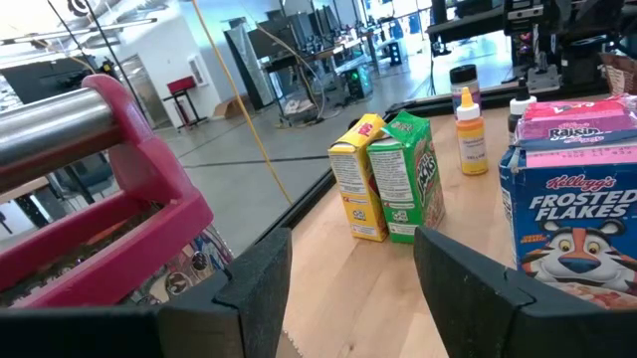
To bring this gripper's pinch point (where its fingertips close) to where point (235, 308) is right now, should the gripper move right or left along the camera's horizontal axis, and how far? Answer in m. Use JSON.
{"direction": "left", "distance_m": 0.026}

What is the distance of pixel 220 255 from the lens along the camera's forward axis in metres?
0.144

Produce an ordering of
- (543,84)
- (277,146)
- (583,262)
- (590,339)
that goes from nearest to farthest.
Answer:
(590,339), (583,262), (543,84), (277,146)

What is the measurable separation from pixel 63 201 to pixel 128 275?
3.423m

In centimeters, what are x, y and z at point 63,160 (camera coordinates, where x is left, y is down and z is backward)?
(9.7, -0.8, -12.0)

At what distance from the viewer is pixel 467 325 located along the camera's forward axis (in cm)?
7.4

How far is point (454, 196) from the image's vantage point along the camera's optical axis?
1.348 ft

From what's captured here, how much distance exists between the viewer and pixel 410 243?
1.156ft

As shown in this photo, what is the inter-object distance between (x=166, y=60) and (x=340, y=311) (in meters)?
6.021

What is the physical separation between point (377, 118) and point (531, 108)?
146mm

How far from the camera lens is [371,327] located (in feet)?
0.900

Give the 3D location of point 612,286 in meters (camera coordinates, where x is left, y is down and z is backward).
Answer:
(-0.192, 0.069, -0.211)

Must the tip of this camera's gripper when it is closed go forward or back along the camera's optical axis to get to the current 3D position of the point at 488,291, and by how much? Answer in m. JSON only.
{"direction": "back", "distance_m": 0.044}

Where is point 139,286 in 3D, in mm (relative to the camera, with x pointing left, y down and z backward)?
(65, 37, -114)

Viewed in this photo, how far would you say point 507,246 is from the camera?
30.8 centimetres

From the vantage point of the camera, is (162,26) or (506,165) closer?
(506,165)

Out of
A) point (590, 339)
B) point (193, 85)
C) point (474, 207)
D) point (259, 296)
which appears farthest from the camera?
point (193, 85)

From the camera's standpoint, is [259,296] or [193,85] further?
[193,85]

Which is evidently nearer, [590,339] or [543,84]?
[590,339]

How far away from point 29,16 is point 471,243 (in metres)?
5.495

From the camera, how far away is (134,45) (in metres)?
5.152

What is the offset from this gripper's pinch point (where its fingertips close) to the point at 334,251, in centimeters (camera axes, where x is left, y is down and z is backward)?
(-0.6, 6.4, -27.9)

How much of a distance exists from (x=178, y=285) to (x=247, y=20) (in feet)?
19.631

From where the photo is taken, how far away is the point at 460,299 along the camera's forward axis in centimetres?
7.7

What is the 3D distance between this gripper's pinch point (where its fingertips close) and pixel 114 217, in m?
0.126

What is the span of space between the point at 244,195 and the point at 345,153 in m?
2.811

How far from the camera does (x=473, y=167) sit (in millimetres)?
438
